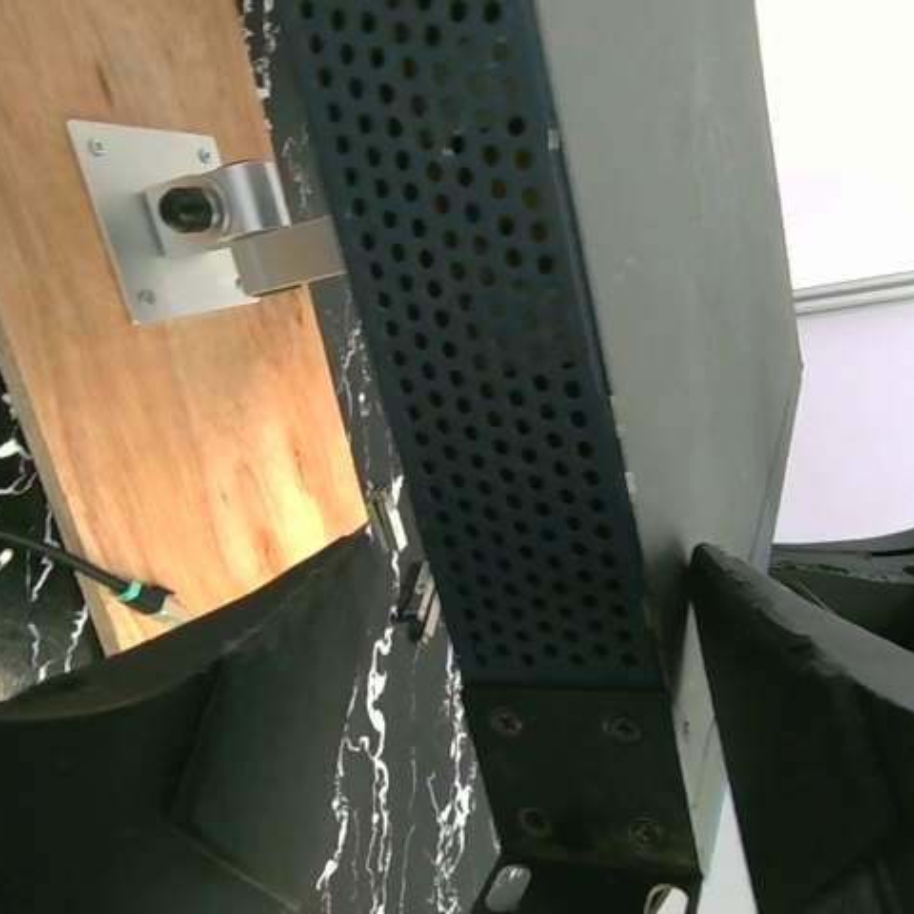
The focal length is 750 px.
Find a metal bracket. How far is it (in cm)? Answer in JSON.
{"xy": [200, 233], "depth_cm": 38.7}
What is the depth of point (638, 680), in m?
0.131
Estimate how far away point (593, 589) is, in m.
0.128
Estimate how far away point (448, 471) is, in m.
0.131
